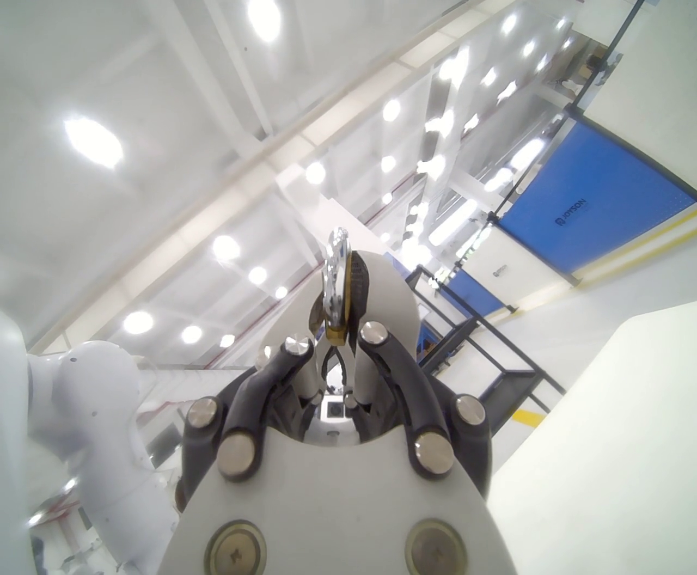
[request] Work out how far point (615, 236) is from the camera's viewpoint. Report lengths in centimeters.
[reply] approximately 202.5 centimeters
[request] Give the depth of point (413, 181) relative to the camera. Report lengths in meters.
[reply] approximately 5.474 meters
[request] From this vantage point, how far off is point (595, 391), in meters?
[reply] approximately 0.415 meters
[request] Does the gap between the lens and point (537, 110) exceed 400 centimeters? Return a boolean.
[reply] true
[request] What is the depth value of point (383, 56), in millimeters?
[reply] approximately 3519 millimeters
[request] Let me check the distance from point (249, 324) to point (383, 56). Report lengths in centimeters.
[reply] approximately 517.1 centimeters
